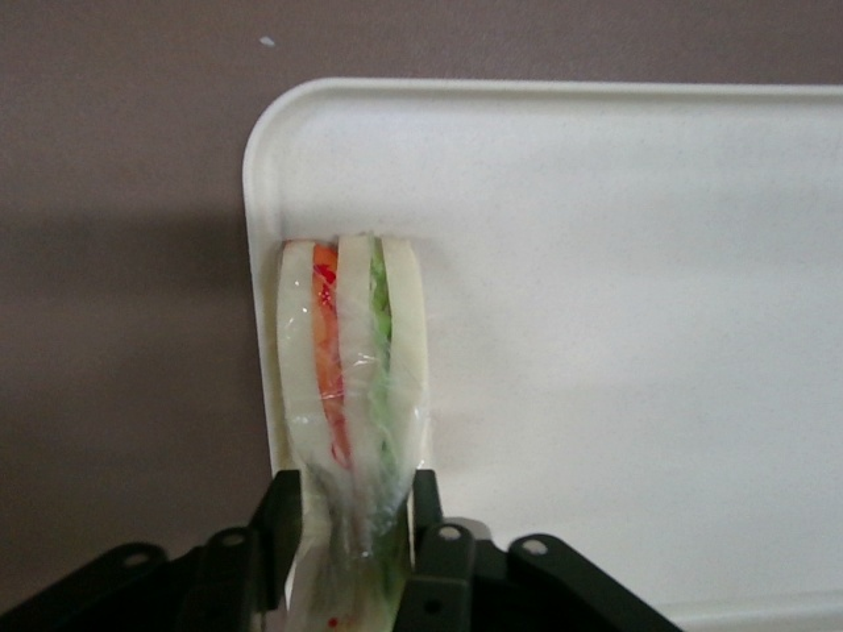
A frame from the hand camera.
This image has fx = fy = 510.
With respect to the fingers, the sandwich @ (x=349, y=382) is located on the left.
